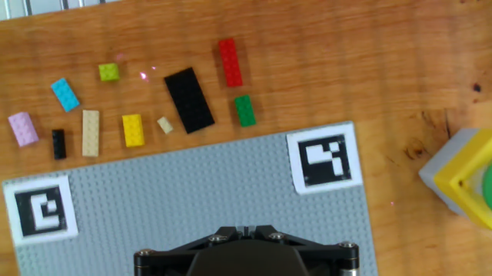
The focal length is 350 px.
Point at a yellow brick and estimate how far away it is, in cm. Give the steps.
Location: (132, 119)
Opposite edges: (131, 115), (135, 145)
Size in the image = √((135 - 131)² + (145 - 115)²) = 30 px
Actual size ≈ 3.2 cm
Distance = focal length · actual size / size in the image = 350 · 3.2 / 30 = 37.3 cm
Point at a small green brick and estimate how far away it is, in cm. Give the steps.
Location: (243, 100)
Opposite edges: (241, 97), (249, 125)
Size in the image = √((249 - 241)² + (125 - 97)²) = 29 px
Actual size ≈ 3.0 cm
Distance = focal length · actual size / size in the image = 350 · 3.0 / 29 = 36.2 cm
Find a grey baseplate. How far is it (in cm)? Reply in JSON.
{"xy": [156, 200], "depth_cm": 37.5}
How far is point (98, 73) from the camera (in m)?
0.370
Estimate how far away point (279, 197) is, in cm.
37.3
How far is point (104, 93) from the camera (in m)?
0.371
